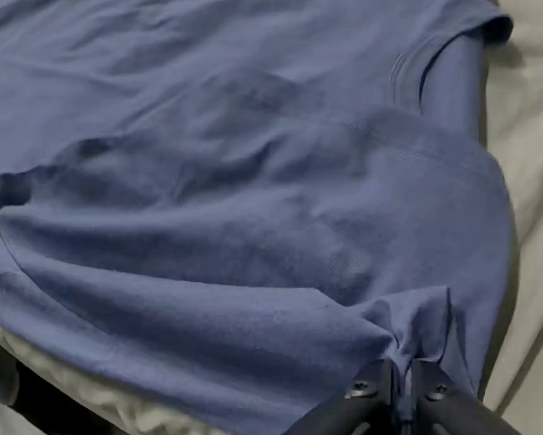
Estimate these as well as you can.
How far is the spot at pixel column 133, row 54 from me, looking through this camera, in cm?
I'd say 22.0 cm.
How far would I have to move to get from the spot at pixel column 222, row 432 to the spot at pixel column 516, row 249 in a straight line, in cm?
Around 15.0 cm.
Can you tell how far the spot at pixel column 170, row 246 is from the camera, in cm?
The spot at pixel column 170, row 246 sits about 14.8 cm away.
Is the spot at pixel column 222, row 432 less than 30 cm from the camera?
yes
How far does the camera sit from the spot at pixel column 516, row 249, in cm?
About 13.8 cm from the camera.
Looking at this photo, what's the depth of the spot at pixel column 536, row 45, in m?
Its depth is about 0.222 m.
